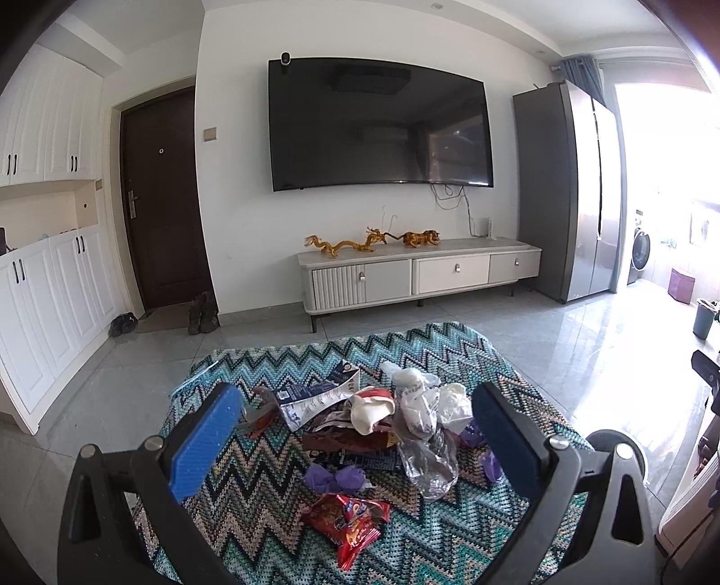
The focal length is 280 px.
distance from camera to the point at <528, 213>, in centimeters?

191.7 centimeters

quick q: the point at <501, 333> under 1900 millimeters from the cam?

Yes

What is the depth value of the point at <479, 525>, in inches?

7.6 inches

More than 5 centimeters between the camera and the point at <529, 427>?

Yes

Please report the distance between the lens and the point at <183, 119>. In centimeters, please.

159.6 centimeters

